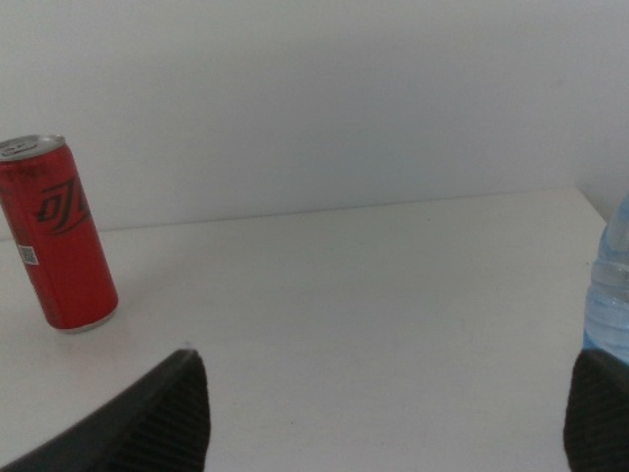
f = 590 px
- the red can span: 0.154m
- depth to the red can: 0.415m
